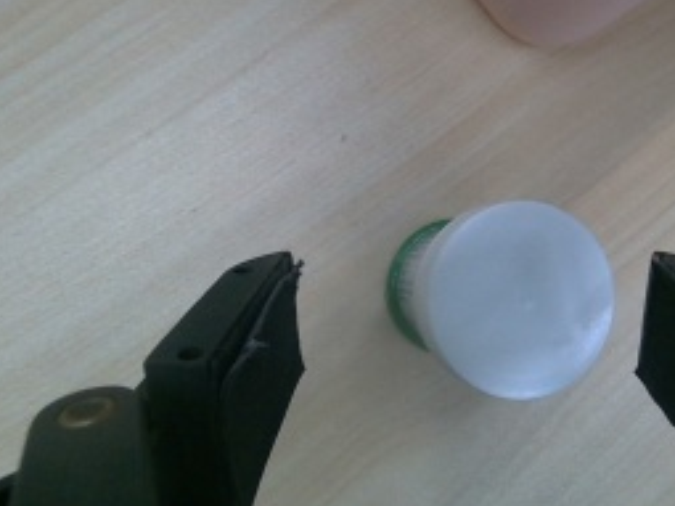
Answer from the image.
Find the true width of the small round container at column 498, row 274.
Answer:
3.9 cm.
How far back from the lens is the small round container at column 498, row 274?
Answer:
11.4 cm.
